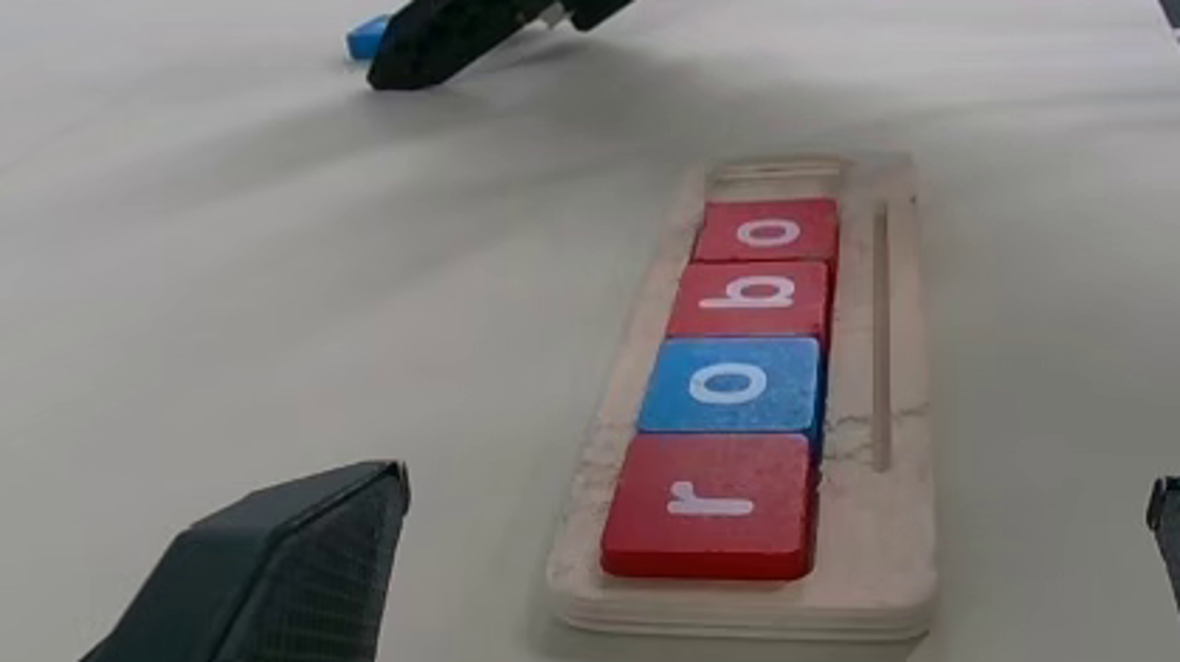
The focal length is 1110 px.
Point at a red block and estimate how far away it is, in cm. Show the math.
Position in the image: (713, 505)
Edges: (612, 507), (812, 507)
Apparent size = 812 - 612 = 200 px
True size ≈ 3.2 cm
Distance from the camera = focal length × true size / apparent size = 1110 × 3.2 / 200 = 17.8 cm
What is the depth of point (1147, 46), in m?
0.366
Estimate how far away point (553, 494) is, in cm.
21.3
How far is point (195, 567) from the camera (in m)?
0.072
